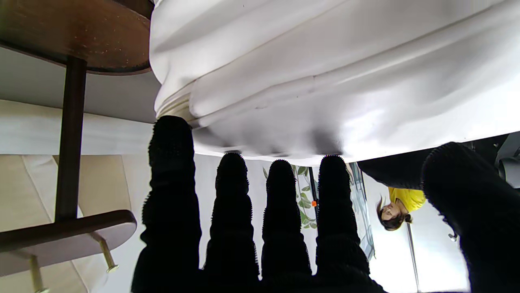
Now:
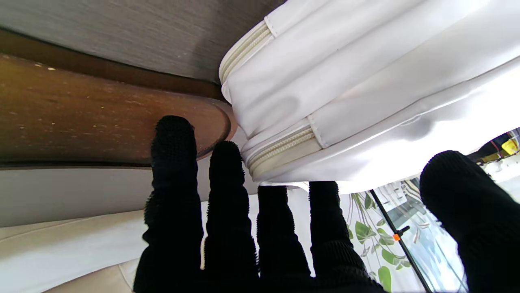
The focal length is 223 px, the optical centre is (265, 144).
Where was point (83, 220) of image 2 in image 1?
out of view
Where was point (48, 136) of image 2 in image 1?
out of view
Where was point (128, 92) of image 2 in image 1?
out of view
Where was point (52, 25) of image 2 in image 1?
out of view
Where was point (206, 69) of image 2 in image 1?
out of view
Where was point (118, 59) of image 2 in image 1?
out of view
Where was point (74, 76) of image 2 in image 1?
out of view
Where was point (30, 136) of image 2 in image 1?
out of view
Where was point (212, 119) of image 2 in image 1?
[140, 37]
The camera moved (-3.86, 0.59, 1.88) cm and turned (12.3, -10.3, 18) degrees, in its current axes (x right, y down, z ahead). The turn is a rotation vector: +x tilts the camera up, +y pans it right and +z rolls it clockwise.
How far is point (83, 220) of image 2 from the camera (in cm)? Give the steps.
In image 1: out of view, so can't triangulate
Depth by eye ≈ 30.8 cm
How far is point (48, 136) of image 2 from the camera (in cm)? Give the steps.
In image 1: out of view, so can't triangulate
Depth by eye ≈ 14.1 cm
